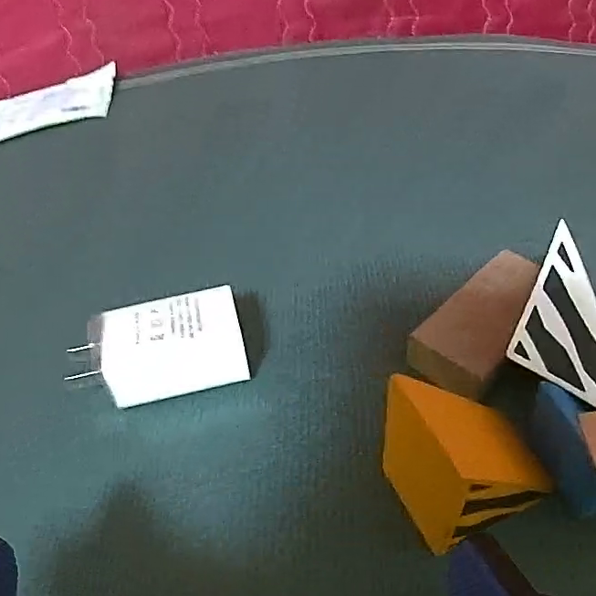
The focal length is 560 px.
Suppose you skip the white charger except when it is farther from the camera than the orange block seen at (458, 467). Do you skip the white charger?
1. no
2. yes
1.
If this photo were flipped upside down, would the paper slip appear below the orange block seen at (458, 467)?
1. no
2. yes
2.
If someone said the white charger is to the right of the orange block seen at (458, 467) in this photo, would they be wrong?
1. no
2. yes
2.
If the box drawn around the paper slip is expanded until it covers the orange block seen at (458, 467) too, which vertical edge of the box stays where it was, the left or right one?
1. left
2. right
1.
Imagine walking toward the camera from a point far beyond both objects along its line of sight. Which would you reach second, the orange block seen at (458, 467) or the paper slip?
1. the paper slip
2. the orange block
2.
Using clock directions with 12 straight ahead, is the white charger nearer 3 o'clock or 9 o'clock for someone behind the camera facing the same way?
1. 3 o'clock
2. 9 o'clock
2.
